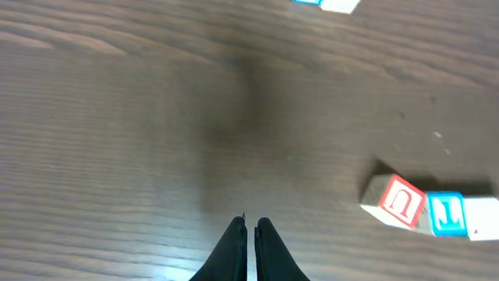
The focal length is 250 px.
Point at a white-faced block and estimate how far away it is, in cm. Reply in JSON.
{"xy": [394, 201], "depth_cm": 18.9}
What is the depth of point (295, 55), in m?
0.236
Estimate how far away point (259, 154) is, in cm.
21.6
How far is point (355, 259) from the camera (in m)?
0.208
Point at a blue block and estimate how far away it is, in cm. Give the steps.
Pixel: (446, 202)
Endpoints: (444, 192), (449, 235)
Size in the image = √((449 - 444)² + (235 - 192)²) = 43 px
Physical size ≈ 3.2 cm
Depth = focal length · physical size / size in the image = 250 · 3.2 / 43 = 18.6 cm
